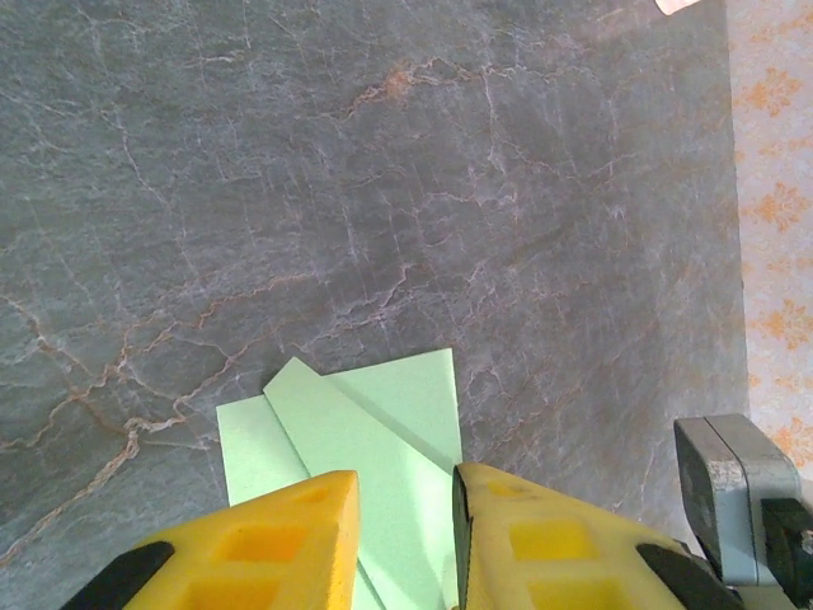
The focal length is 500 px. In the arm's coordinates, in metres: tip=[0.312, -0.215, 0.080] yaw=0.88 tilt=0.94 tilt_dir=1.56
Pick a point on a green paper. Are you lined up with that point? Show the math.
Green paper: pixel (408, 539)
Where the gripper would land if lowered vertically: (232, 444)
Error right in the picture ≈ 0.064 m
Error up in the picture ≈ -0.042 m
Picture right, in the arm's axes = (cos(yaw), sin(yaw)) = (cos(0.88), sin(0.88)) = (0.637, 0.771)
Picture up, in the arm's axes = (-sin(yaw), cos(yaw)) = (-0.771, 0.637)
Move = error right × picture right + error up × picture up = 0.064 × (0.637, 0.771) + (-0.042) × (-0.771, 0.637) = (0.073, 0.023) m
New position = tip + move = (0.312, -0.215) + (0.073, 0.023) = (0.385, -0.192) m
Length of the move = √(0.073² + 0.023²) = 0.077 m
Lined up (within 0.02 m)? 0.077 ≥ 0.02, so no
